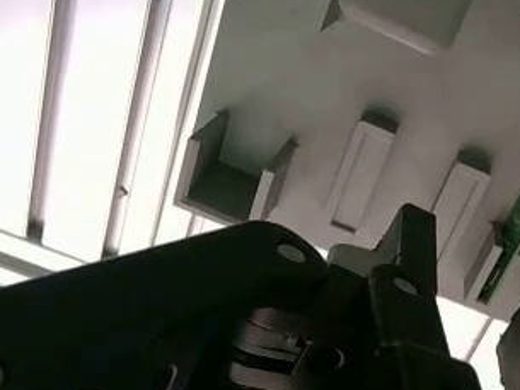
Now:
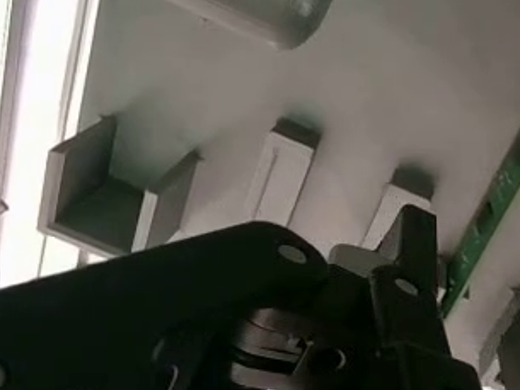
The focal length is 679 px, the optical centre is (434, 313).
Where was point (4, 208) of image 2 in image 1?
[123, 193]
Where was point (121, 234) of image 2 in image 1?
[237, 207]
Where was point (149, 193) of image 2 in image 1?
[266, 171]
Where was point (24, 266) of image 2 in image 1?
[139, 242]
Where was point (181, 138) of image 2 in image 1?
[281, 128]
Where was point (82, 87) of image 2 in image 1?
[200, 88]
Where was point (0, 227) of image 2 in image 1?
[119, 209]
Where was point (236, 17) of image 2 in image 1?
[411, 32]
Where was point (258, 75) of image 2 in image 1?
[349, 75]
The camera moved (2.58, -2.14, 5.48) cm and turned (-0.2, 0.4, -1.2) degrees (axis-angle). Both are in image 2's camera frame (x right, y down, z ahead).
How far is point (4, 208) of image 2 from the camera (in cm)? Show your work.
In image 1: (123, 193)
Lens distortion: too large to triangulate
Depth ≈ 28.6 cm
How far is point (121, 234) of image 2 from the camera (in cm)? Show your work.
In image 1: (237, 207)
Lens distortion: small
With the camera's turn undone = (237, 207) rotated by (0.2, -0.4, 1.2) degrees = (234, 200)
Shift in x = 234 - 121 = 113 px
Pixels from centre = 234 - 434 = -200 px
Depth = (focal length · move right - pixels from centre · move ahead) / shift = (679 · 2.58 - (-200) · 5.48) / 113 = (1751.82 - (-1096)) / 113 = 2847.82 / 113 = 25.2 cm
